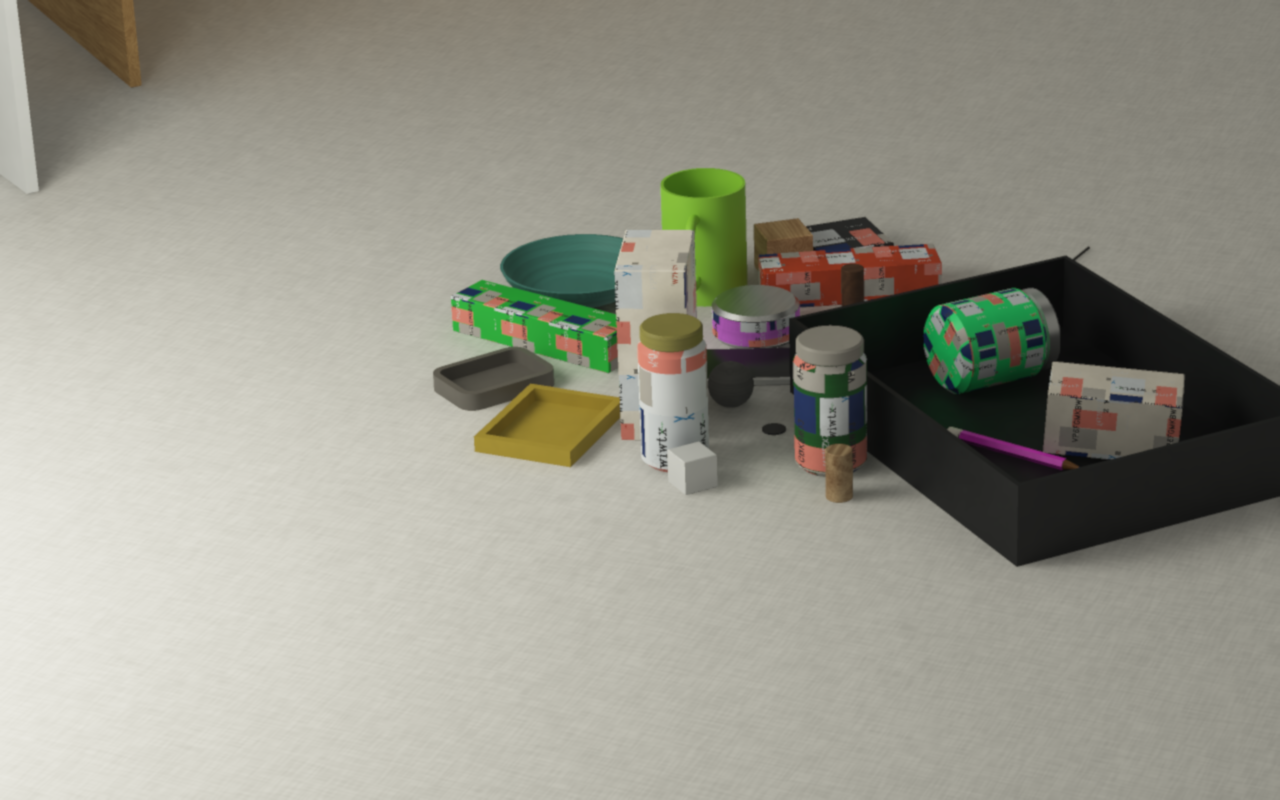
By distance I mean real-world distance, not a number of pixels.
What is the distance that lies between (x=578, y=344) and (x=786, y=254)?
264 mm

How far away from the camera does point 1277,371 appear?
10.150ft

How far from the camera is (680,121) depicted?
3762 millimetres

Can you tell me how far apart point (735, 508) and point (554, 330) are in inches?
14.45

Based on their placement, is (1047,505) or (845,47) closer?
(1047,505)

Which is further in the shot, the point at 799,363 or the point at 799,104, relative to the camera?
the point at 799,104

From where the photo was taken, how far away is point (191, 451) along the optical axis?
3.016 m

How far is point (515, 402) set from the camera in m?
3.051

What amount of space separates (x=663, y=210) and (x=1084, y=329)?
430 mm

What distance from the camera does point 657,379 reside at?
2901 millimetres

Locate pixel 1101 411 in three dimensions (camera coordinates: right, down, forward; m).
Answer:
(0.403, 0.010, 2.896)

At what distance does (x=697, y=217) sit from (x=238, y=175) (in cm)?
65.6

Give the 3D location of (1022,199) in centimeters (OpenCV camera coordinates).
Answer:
(40.4, -21.2, 350.9)

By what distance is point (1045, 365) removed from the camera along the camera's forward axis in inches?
120.95

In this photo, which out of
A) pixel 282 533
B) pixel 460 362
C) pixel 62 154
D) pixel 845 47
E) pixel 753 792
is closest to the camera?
pixel 753 792

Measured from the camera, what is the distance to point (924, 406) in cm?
304.3

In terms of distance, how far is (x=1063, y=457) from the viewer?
2937 millimetres

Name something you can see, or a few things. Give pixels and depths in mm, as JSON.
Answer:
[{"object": "mug", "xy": [712, 223], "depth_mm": 3242}, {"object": "tray", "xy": [549, 425], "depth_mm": 3034}]
